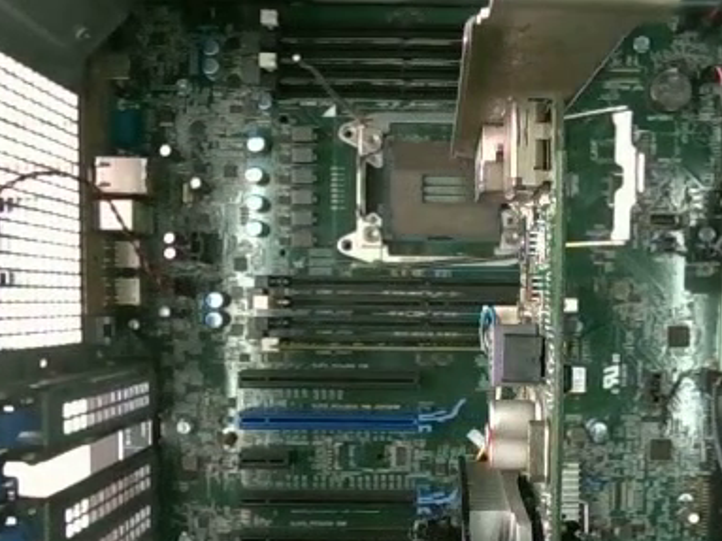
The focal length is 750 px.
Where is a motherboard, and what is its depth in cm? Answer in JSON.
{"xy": [379, 313], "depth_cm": 37.4}
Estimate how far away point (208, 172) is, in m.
0.371
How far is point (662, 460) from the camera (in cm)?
38.1
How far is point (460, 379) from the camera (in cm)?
37.8
